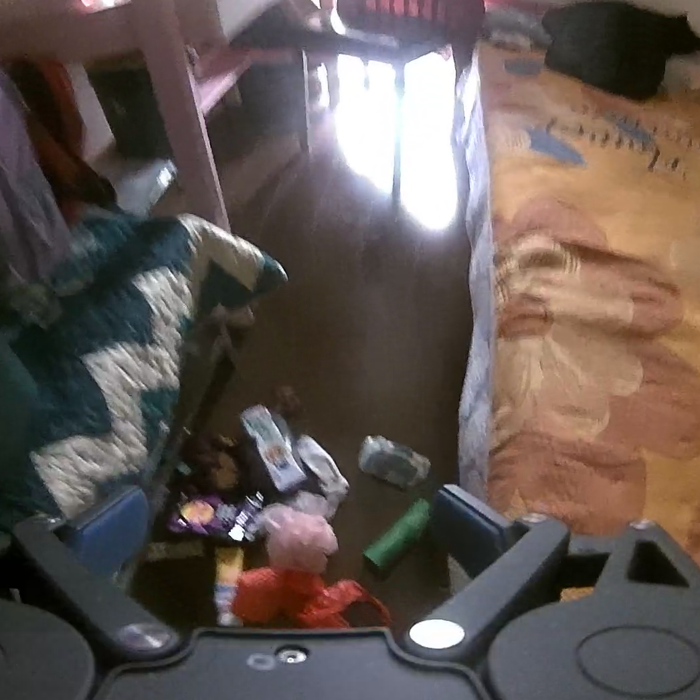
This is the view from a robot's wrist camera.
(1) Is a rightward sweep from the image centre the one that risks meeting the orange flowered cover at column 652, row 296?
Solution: yes
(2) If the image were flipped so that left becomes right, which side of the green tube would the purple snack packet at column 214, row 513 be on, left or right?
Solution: right
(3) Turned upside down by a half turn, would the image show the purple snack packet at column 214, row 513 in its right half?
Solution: yes
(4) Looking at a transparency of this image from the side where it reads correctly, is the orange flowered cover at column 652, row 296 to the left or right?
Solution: right
